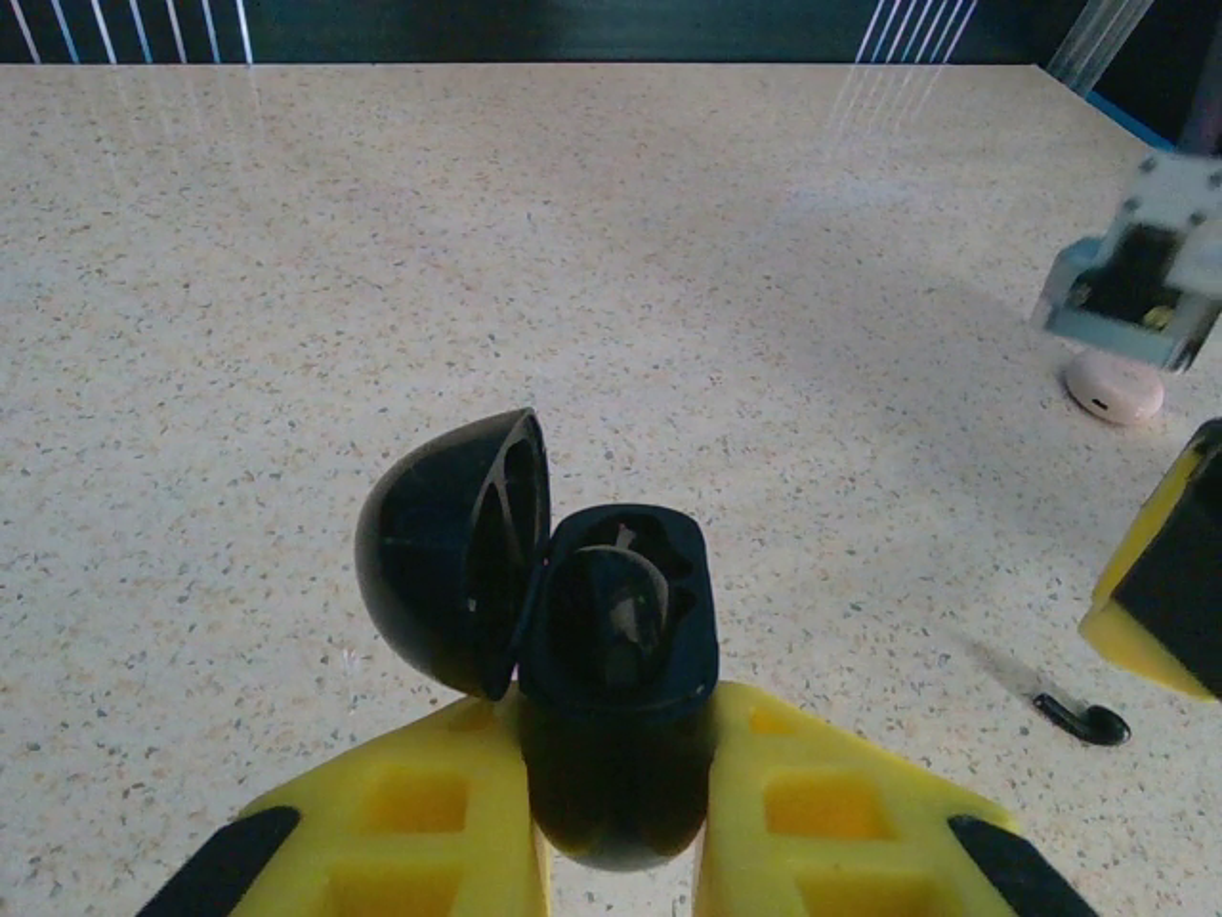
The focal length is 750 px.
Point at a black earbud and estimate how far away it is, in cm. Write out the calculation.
Location: (1100, 726)
Edges: (1042, 713), (1129, 732)
Span in pixels = sqrt((1129 - 1042)^2 + (732 - 713)^2) = 89 px
Real span ≈ 3.3 cm
Depth = focal length * real span / span in pixels = 750 * 3.3 / 89 = 27.8 cm
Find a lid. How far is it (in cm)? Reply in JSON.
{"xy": [455, 524], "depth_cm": 7.5}
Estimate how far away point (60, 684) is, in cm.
22.3
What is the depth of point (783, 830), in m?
0.069
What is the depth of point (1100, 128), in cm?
67.6
